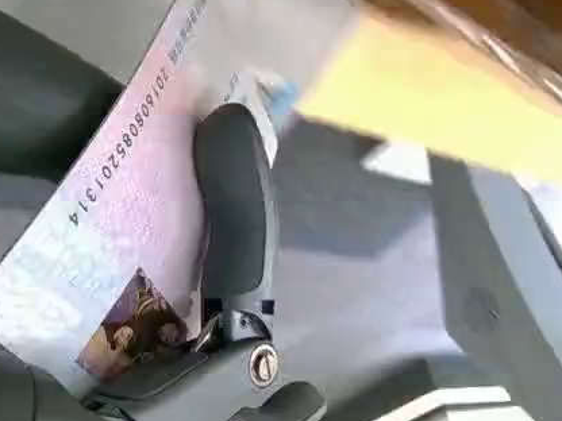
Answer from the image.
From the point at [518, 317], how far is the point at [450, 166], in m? 0.40
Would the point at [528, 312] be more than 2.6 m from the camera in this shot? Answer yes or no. No.
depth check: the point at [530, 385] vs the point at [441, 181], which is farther point at [441, 181]
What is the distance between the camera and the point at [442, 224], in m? 1.45
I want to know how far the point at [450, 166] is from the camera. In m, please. 1.46
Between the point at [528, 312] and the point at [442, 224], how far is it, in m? 0.31
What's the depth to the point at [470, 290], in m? 1.35
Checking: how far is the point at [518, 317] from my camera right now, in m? 1.24
